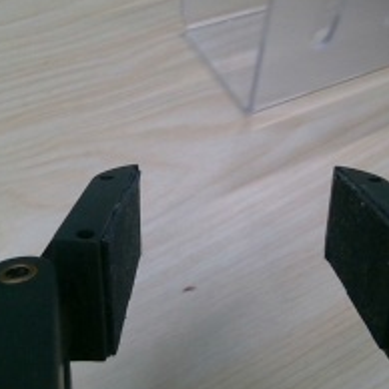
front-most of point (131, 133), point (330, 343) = point (330, 343)
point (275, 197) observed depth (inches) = 6.6
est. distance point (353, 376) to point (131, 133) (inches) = 4.8
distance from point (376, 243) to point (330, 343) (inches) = 2.5
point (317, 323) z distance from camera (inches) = 5.4
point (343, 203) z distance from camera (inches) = 3.8
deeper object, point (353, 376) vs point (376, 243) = point (353, 376)
